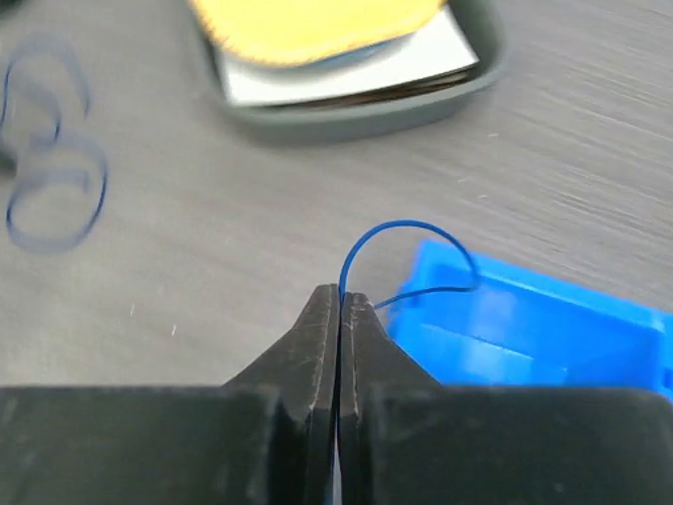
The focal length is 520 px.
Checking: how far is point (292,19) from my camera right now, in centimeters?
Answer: I'd say 41 cm.
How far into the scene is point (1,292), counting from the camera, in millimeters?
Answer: Looks like 379 mm.
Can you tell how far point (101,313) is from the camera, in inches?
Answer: Estimated at 15 in.
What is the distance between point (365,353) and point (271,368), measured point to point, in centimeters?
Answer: About 2 cm.
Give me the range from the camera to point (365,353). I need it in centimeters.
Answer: Maybe 10 cm.
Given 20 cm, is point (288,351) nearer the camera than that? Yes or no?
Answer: Yes.
